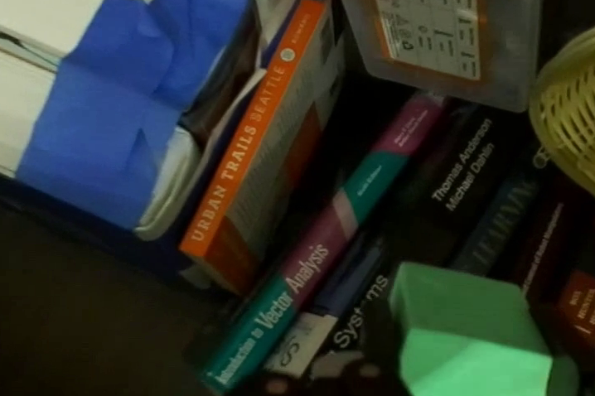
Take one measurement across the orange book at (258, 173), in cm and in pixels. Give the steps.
Actual size ≈ 16.5 cm
Opposite edges: (210, 276), (332, 20)
Apparent size = √((332 − 210)² + (276 − 20)²) = 284 px
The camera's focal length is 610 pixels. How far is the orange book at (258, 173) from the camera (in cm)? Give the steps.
Distance from the camera = focal length × actual size ÷ apparent size = 610 × 16.5 ÷ 284 = 35.4 cm
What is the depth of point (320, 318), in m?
0.326
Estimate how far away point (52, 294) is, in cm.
52.9
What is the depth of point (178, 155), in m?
0.288
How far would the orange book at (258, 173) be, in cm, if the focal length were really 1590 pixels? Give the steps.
Distance from the camera = focal length × actual size ÷ apparent size = 1590 × 16.5 ÷ 284 = 92.4 cm
